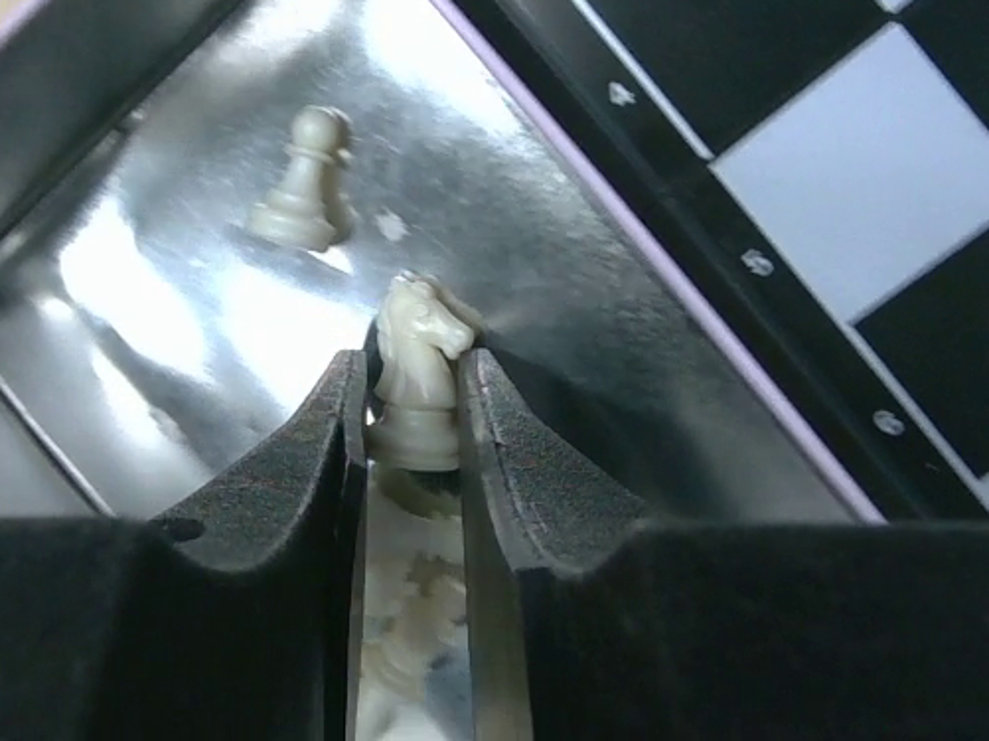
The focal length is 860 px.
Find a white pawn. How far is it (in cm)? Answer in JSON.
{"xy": [289, 218], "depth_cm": 15.0}
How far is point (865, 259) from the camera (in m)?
0.128
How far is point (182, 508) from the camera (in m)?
0.081
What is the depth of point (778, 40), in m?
0.126
